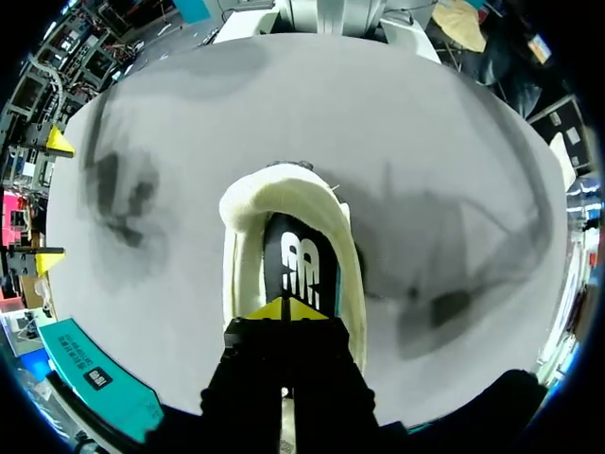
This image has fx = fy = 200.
Identify the one closer to the camera: pixel (190, 102) or pixel (458, 155). Answer: Pixel (458, 155) is nearer the lens.
Depth reading at pixel (258, 148), in metres? Answer: Roughly 0.191 m from the viewpoint.
How far away from the viewer does pixel (357, 78) sit, in metres? Answer: I'd say 0.184 m.
How far away does pixel (420, 125) sit from the point where this was shot, in metres? Answer: I'd say 0.176 m.
